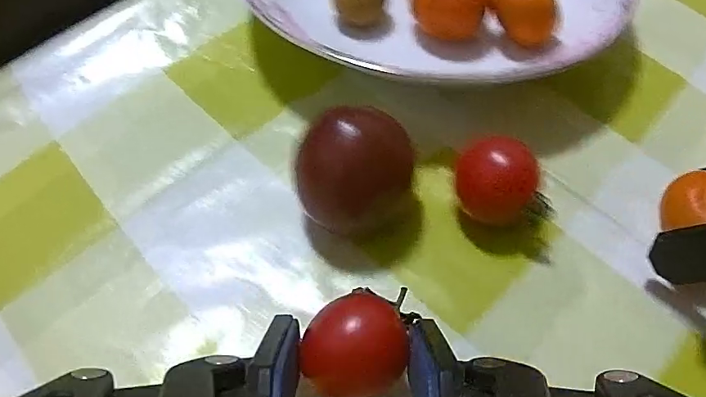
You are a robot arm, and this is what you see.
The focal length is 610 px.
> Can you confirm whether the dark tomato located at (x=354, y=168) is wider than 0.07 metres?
no
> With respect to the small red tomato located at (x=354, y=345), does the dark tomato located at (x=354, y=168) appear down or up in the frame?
up
